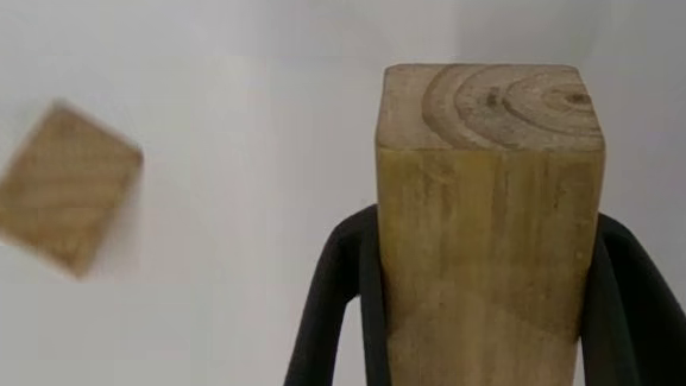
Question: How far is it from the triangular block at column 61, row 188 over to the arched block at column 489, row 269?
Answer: roughly 0.129m

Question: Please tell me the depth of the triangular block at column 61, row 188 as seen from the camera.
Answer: roughly 0.199m

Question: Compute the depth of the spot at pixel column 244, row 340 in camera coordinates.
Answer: roughly 0.228m

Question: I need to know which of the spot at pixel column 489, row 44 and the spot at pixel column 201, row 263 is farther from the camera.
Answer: the spot at pixel column 201, row 263

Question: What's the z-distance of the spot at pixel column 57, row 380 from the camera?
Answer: roughly 0.249m

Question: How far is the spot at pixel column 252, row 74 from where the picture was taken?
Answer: roughly 0.191m

